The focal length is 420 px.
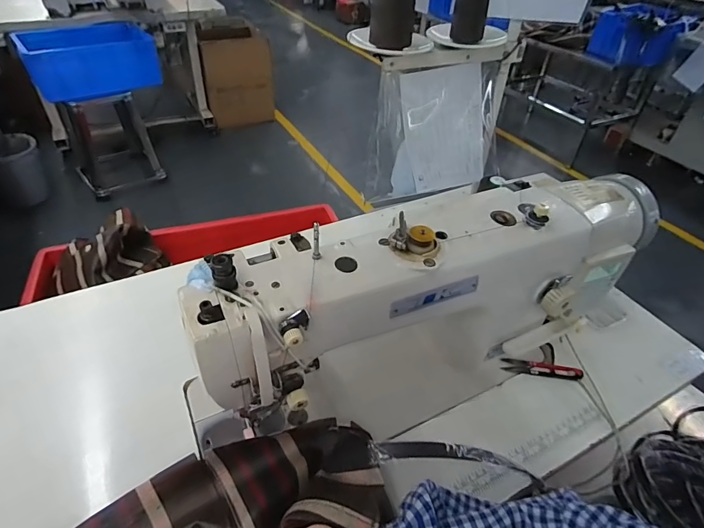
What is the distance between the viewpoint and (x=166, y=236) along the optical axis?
123.1 cm

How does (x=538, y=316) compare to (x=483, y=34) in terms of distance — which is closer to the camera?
(x=538, y=316)

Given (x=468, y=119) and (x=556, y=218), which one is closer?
(x=556, y=218)

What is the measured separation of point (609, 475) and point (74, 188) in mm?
2565

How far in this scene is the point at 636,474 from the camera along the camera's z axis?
64.8 centimetres

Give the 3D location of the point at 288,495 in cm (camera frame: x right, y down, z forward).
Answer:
(-6.4, 23.6, 42.6)

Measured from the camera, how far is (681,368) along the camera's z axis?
0.616 m

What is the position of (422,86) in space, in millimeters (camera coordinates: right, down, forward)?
(124, -312, 732)

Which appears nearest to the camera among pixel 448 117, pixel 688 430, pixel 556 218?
pixel 556 218

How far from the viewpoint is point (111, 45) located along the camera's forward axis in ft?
6.068

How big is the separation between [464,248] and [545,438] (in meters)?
0.278

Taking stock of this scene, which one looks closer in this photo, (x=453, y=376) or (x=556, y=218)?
(x=556, y=218)

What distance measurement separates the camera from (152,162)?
2.239m

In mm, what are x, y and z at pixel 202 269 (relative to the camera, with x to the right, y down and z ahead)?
(-136, 5, 378)

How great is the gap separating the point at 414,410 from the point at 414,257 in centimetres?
27.5

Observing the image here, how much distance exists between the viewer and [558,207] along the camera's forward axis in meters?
0.485

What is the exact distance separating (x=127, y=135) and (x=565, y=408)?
2.528m

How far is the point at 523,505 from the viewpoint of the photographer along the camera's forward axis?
377mm

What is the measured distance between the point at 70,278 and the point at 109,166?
1.304 m

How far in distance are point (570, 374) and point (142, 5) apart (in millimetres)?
2776

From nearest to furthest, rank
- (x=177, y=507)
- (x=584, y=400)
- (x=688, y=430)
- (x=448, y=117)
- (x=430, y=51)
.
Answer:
(x=177, y=507) < (x=584, y=400) < (x=430, y=51) < (x=448, y=117) < (x=688, y=430)

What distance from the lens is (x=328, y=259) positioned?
39.5 centimetres

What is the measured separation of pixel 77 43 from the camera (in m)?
1.825
